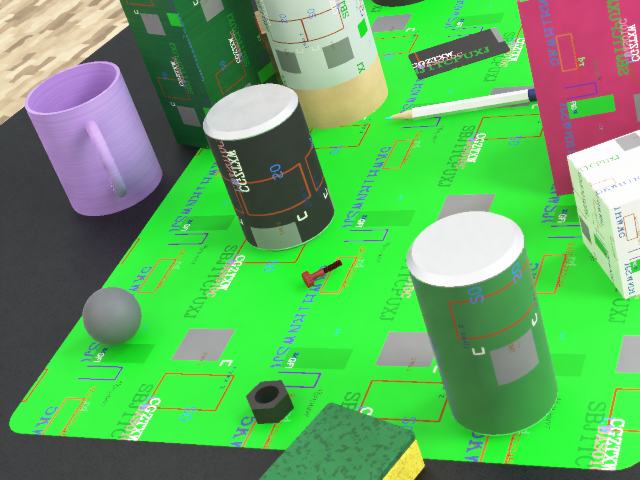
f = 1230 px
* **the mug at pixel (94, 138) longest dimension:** 14 cm
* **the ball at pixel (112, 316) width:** 4 cm
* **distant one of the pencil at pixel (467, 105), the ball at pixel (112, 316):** The pencil
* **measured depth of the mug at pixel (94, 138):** 99 cm
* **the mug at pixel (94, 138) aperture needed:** 8 cm
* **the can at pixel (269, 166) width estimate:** 7 cm
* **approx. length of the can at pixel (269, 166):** 13 cm
